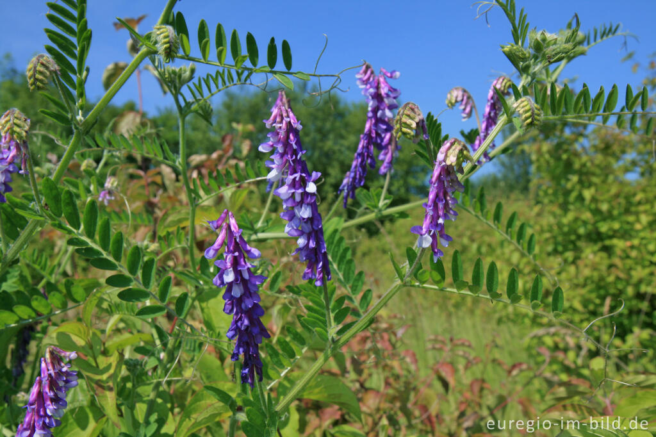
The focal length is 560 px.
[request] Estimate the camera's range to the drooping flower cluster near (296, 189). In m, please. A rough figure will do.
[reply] 0.20m
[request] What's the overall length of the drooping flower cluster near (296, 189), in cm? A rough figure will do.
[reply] 7cm
